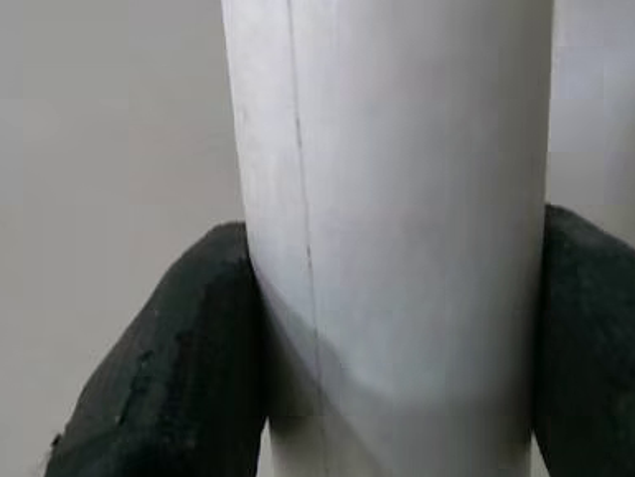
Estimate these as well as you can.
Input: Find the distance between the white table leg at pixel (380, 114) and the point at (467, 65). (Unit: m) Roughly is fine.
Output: The distance is about 0.01 m.
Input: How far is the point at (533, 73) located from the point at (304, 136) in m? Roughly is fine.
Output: ~0.03 m
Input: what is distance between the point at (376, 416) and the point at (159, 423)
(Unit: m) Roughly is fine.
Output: approx 0.03 m
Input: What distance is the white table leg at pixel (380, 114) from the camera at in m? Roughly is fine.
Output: 0.07 m or so.
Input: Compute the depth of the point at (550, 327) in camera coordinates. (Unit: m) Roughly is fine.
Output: About 0.08 m.
